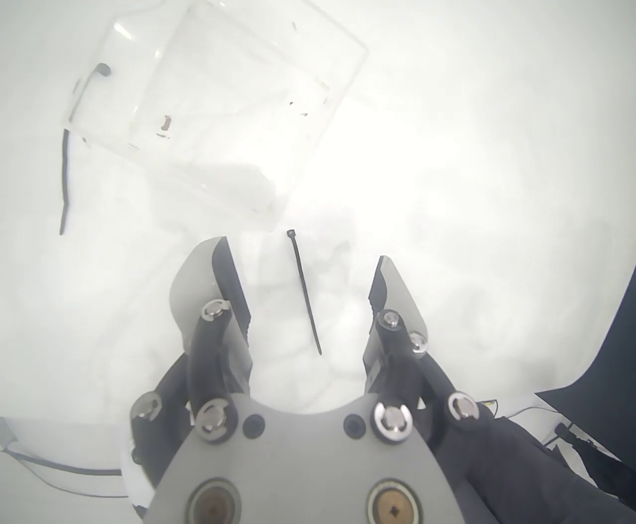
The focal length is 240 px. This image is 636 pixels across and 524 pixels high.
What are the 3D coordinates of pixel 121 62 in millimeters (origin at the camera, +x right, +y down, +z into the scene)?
(-97, -103, 113)

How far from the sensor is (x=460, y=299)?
20.0 centimetres

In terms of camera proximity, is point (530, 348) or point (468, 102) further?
point (530, 348)

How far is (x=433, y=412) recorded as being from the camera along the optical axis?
0.068 metres

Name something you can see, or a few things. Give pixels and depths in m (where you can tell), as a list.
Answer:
- clear plastic box [214,113]
- loose black strip [64,184]: 0.121 m
- thin black zip tie [298,260]

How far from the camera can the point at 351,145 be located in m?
0.148

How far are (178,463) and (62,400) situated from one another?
0.594 ft

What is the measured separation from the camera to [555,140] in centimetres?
18.0

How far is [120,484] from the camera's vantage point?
939mm

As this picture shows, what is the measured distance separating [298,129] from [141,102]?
85mm

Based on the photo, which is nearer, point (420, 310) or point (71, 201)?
point (71, 201)

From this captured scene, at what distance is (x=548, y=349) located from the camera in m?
0.251

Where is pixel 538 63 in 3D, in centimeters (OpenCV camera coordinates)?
(17.6, -15.3, 16.0)

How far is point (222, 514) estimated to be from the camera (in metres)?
0.045

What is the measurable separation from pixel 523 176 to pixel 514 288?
9.9cm

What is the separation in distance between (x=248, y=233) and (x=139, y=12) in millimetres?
128

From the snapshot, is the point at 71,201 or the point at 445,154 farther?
the point at 445,154

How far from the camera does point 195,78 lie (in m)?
0.122
